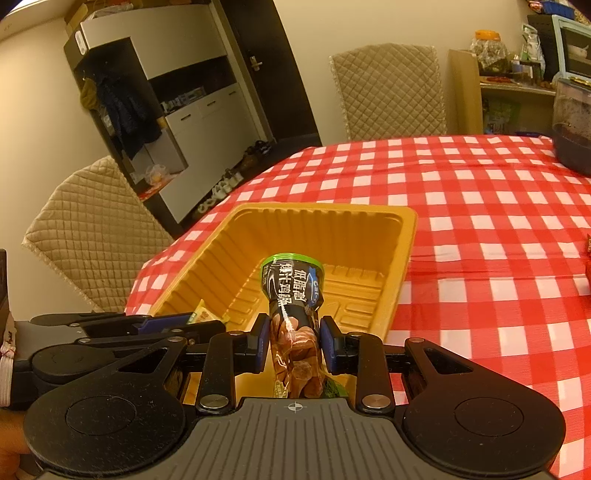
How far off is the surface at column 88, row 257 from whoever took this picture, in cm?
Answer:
67.8 cm.
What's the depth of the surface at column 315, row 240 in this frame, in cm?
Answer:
30.0 cm.
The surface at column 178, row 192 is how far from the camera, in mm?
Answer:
2064 mm.
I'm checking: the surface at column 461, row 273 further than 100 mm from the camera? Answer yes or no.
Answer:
Yes.
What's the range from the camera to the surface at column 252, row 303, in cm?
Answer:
30.2 cm.
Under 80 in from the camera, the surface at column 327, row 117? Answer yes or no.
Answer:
Yes.
